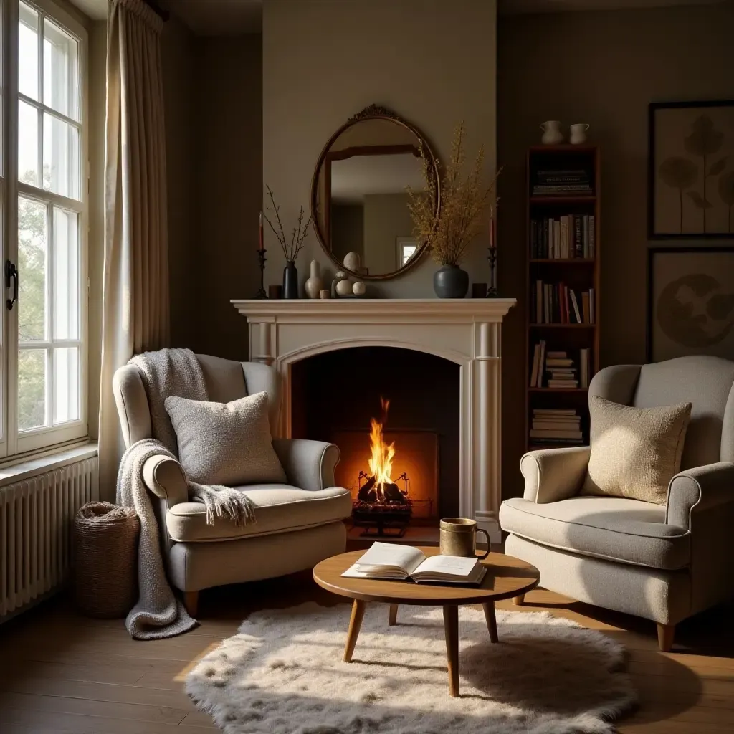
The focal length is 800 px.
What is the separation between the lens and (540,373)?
446 cm

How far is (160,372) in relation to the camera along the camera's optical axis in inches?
146

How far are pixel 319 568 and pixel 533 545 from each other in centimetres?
107

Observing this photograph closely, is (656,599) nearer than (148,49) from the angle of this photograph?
Yes

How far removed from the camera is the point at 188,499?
3217mm

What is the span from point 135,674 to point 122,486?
3.13ft

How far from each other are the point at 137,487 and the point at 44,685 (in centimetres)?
87

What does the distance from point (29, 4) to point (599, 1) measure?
2980mm

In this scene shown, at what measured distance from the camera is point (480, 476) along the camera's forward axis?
4.24 meters

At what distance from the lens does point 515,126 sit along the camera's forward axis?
15.3 ft

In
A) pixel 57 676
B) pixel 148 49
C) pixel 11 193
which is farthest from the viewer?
pixel 148 49

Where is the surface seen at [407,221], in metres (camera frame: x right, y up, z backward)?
(0.23, 0.82, -4.48)

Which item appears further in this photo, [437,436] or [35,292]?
[437,436]

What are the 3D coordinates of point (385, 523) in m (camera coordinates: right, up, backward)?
(0.10, -0.88, -4.48)

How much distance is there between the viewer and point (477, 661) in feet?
8.82

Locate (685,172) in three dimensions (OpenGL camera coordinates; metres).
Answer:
(1.81, 1.11, -4.54)

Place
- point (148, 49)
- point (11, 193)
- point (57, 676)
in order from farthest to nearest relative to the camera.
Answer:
1. point (148, 49)
2. point (11, 193)
3. point (57, 676)

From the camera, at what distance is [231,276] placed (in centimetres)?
495

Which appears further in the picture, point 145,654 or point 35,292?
point 35,292

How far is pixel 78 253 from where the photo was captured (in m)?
3.77

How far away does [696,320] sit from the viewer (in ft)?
14.9

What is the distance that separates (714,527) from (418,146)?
2.52 metres

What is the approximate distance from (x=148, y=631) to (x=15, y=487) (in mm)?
739
